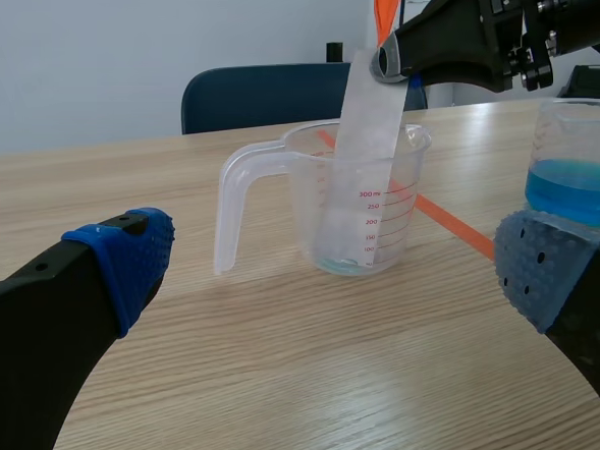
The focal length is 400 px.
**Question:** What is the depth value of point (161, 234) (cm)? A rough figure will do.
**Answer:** 10

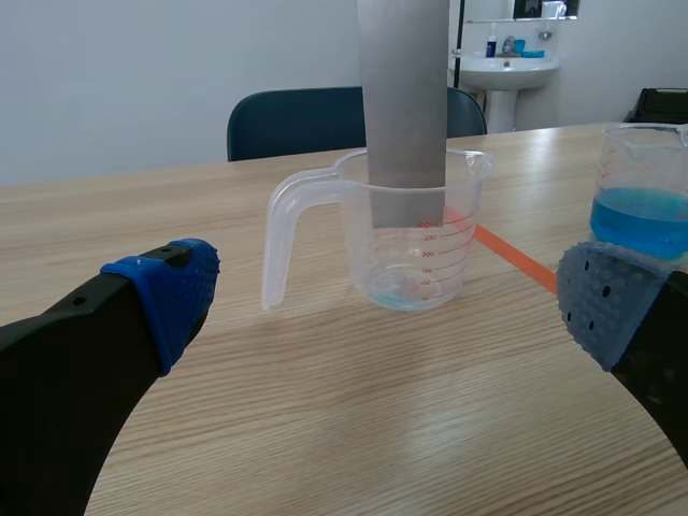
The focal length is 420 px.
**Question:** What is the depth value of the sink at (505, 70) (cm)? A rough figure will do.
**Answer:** 175

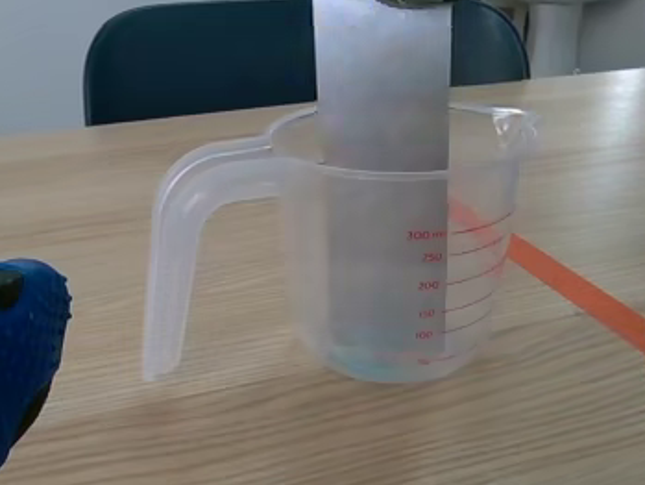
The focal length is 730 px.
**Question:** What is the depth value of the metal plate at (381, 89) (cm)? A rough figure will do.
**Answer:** 24

